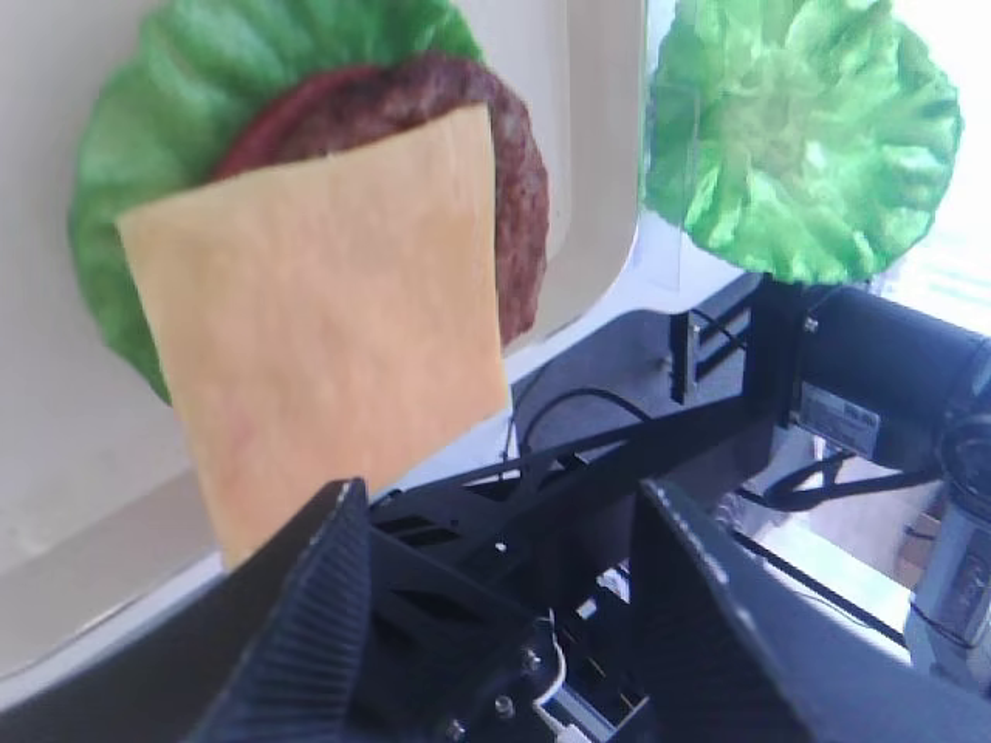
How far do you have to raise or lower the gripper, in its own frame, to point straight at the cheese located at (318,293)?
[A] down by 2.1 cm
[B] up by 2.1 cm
[B]

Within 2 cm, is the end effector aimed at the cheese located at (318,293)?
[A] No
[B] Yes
[A]

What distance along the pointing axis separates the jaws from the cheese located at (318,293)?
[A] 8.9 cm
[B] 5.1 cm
[B]

